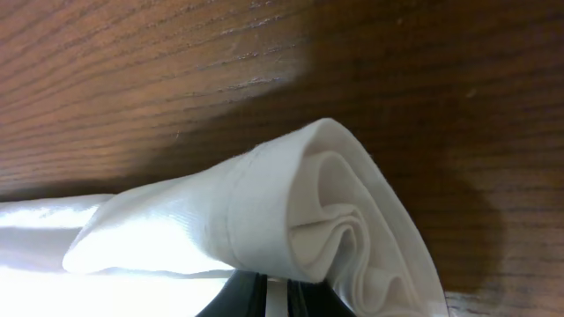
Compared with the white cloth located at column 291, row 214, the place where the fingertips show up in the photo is lower.
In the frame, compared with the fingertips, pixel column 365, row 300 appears lower.
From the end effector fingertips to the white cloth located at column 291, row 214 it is 0.043 m.
